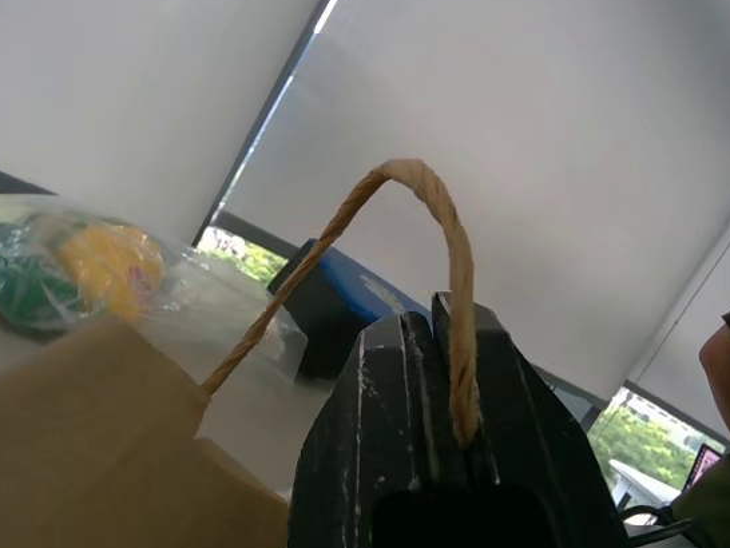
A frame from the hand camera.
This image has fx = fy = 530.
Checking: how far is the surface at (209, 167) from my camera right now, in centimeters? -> ~81.8 centimeters
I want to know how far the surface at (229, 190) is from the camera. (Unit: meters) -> ~0.862 meters
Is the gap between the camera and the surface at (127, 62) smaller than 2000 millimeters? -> yes
